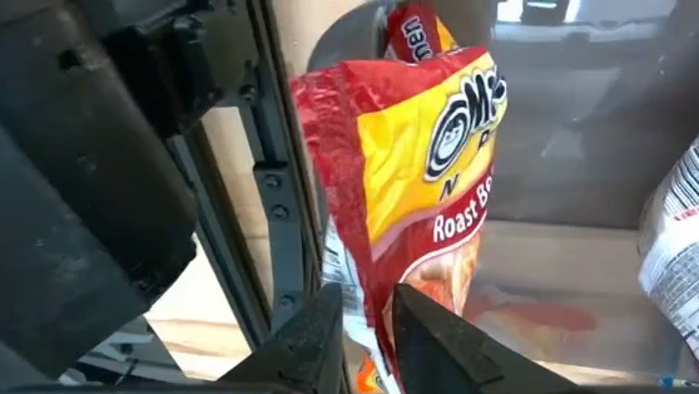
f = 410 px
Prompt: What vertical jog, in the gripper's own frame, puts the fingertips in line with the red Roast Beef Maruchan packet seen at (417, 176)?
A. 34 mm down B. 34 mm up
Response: B

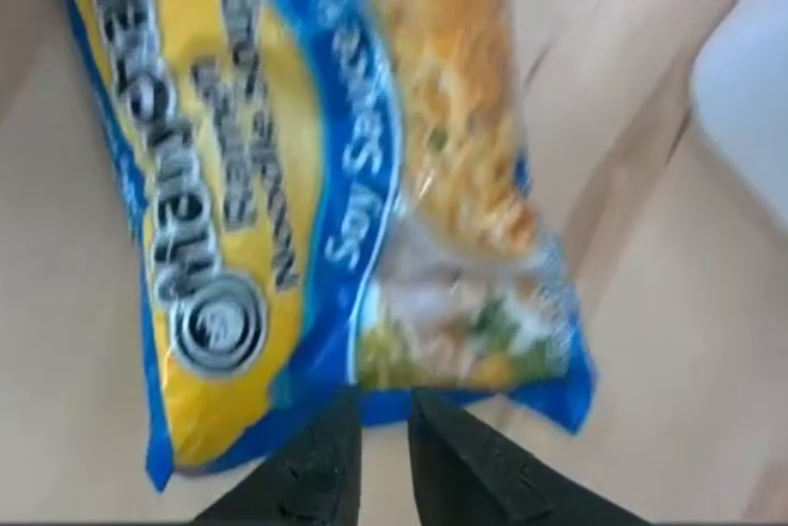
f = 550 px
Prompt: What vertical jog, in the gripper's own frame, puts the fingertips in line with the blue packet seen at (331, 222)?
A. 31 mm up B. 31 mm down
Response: A

